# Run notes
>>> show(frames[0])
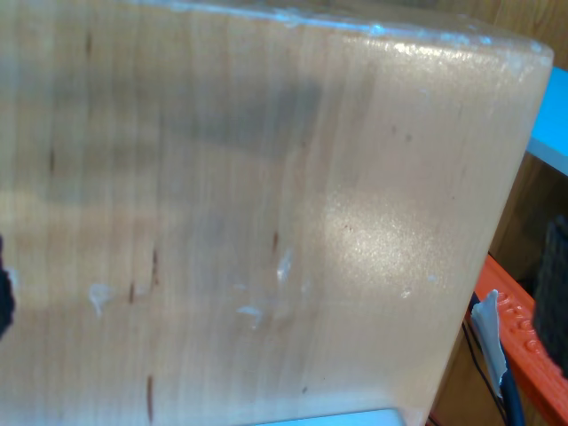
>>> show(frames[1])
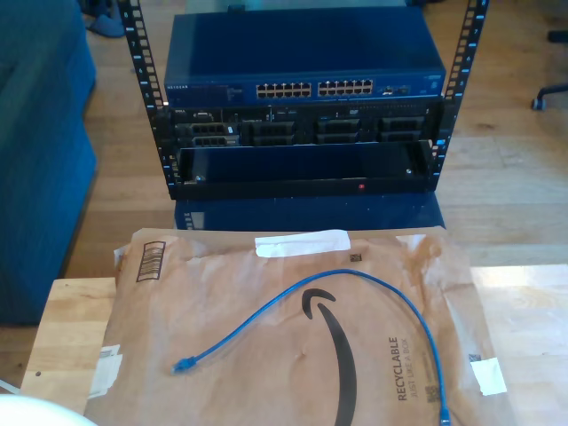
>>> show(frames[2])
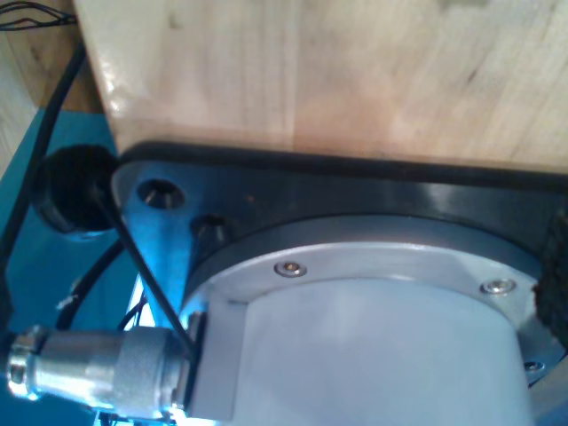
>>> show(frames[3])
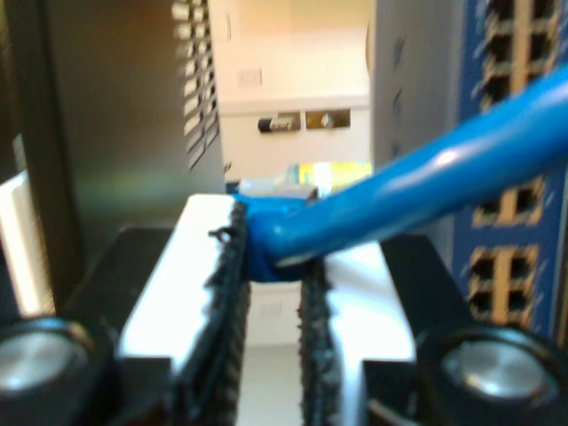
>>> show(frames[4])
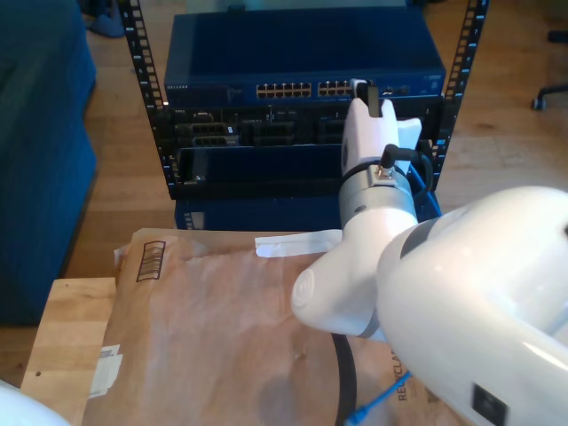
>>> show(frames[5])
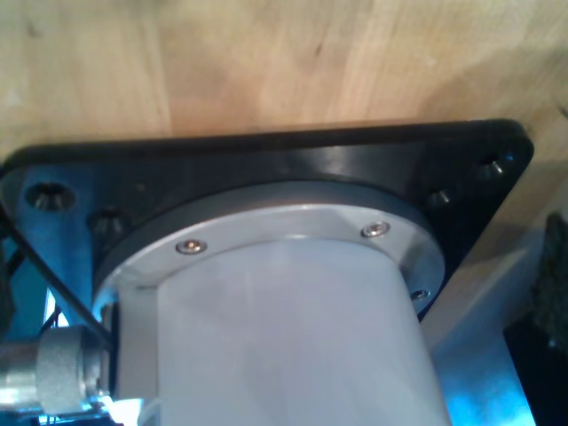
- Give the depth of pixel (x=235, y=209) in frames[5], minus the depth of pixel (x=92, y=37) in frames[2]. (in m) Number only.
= 0.034
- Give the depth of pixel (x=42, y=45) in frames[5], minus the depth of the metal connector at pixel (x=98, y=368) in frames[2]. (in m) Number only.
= -0.039
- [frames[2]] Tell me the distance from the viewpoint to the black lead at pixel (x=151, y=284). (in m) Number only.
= 0.133
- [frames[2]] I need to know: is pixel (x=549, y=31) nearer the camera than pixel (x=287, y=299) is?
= yes
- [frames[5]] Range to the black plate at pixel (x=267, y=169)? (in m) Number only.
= 0.136
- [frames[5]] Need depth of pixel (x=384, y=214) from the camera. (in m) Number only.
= 0.146
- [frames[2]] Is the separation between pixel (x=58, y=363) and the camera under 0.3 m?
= yes
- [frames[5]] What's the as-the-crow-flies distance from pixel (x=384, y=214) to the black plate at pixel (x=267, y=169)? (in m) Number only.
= 0.035
